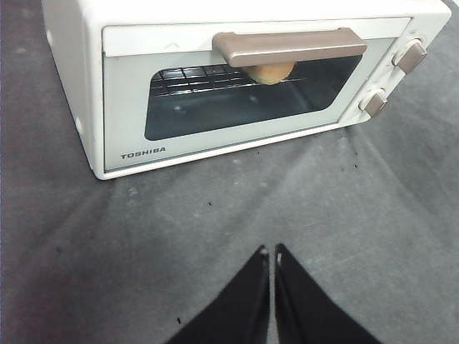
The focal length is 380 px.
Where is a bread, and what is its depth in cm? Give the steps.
Location: (273, 72)
Opposite edges: (249, 76), (290, 72)
Span in pixels = sqrt((290 - 249)^2 + (76 - 72)^2) = 41 px
Real span: about 4.2 cm
Depth = focal length * real span / span in pixels = 380 * 4.2 / 41 = 38.9 cm
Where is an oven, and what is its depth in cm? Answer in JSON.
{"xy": [125, 107], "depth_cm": 29.6}
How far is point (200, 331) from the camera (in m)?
0.073
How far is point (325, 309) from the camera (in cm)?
8.0
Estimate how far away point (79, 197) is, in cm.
36.8
